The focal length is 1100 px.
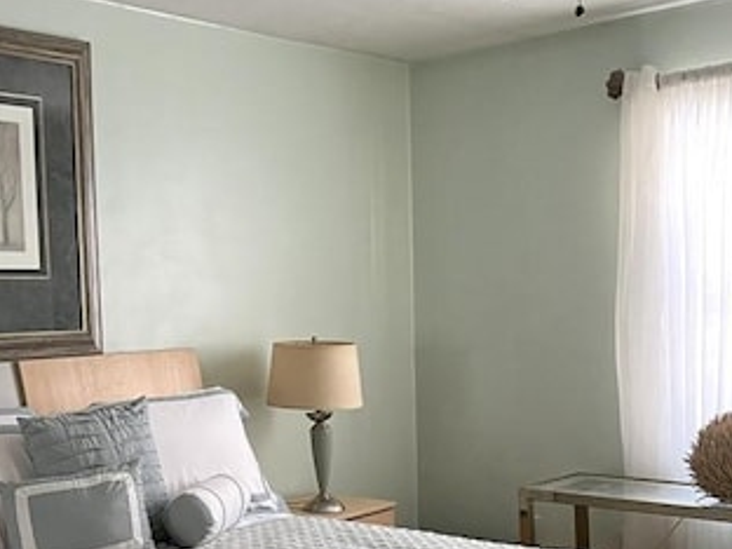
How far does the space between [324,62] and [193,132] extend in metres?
0.83

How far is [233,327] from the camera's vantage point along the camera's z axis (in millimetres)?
4314

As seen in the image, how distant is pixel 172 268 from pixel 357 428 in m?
1.25

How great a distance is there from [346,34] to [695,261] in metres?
1.62

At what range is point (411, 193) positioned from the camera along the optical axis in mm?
5166

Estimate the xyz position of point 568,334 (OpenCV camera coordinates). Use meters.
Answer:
(0.84, 0.25, 4.68)

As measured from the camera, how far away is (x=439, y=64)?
16.6 ft

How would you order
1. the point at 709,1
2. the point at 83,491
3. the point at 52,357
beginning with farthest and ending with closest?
the point at 709,1 → the point at 52,357 → the point at 83,491

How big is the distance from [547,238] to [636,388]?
2.46 ft

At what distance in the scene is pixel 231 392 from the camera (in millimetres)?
3878

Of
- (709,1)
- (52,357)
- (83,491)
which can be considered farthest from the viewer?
(709,1)

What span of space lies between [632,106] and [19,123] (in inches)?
90.9

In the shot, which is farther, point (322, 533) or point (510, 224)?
point (510, 224)

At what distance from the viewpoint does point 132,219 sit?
3.95 metres

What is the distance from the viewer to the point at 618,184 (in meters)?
4.54

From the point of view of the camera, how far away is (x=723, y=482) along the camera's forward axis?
12.5 feet

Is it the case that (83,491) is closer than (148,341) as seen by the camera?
Yes

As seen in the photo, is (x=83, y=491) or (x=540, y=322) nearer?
(x=83, y=491)

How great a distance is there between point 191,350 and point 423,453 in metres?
1.48

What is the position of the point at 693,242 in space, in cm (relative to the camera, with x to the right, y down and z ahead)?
(122, -11, 427)

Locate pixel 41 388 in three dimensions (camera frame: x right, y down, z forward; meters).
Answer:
(-1.06, 0.37, 3.51)

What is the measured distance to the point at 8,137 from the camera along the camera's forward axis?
139 inches

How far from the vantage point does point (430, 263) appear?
5.11 meters
